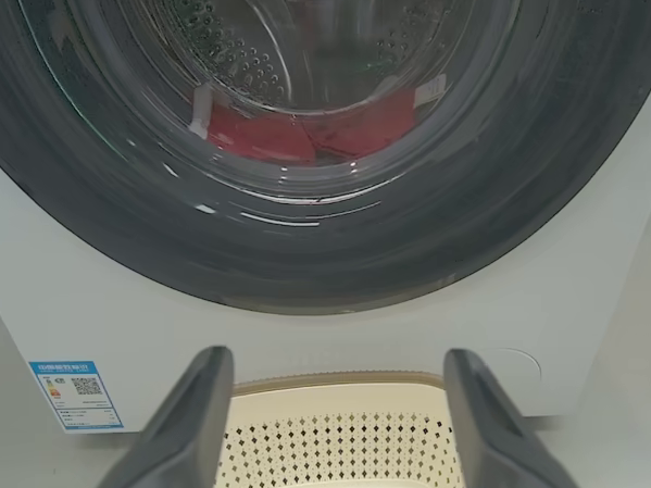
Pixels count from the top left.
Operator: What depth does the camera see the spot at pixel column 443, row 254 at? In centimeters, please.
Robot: 39 centimeters
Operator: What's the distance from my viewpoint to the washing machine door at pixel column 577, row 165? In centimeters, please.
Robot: 35 centimeters
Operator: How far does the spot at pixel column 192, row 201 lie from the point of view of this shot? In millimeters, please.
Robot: 397 millimeters
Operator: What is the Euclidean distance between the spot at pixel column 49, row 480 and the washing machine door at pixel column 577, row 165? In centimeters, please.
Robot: 59 centimeters
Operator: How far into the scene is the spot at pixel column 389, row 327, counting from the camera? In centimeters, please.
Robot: 49 centimeters
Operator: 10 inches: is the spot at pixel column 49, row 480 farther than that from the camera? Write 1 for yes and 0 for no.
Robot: 1
